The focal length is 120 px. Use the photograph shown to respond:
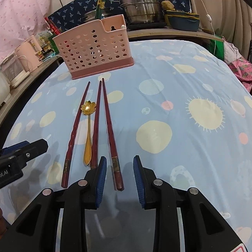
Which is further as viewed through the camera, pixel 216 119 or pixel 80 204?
pixel 216 119

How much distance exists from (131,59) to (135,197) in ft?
1.005

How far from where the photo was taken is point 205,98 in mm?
171

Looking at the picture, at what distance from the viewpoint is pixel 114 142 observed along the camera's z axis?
0.509 ft

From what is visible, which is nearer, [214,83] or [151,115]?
[151,115]

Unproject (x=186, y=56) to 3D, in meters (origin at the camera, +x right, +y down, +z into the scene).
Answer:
(0.182, -0.207, 0.282)

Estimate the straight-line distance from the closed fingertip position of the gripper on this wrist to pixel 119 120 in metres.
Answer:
0.071

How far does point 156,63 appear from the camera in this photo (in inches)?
10.65

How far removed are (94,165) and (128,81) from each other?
0.177 meters

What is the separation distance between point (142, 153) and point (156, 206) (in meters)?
0.078

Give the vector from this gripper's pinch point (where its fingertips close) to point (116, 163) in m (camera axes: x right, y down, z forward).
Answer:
(-0.006, 0.003, 0.008)

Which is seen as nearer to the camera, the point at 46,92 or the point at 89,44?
the point at 89,44

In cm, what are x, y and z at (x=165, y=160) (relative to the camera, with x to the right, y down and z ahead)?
(4.5, 3.9, 12.8)

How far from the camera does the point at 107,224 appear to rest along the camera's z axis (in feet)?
0.305

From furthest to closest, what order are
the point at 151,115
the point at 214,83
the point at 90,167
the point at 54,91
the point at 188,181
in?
the point at 54,91, the point at 214,83, the point at 151,115, the point at 90,167, the point at 188,181

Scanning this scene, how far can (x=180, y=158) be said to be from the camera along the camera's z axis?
0.409 ft

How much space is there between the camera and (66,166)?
14.2 cm

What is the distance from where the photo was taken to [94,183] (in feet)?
0.256

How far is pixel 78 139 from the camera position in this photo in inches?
6.74

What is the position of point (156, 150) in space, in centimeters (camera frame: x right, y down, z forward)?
(3.7, 2.9, 13.7)

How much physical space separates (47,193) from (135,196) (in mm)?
86

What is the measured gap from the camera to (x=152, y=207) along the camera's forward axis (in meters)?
0.063

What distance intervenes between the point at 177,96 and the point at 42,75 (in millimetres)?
683

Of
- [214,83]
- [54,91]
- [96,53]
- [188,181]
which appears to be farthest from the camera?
[54,91]

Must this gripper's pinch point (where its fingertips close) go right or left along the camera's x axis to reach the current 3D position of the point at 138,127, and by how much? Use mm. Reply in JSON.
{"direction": "right", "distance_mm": 22}

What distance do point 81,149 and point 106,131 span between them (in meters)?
0.044

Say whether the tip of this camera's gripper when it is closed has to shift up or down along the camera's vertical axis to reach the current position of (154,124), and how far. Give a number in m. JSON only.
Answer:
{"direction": "up", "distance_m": 0.043}
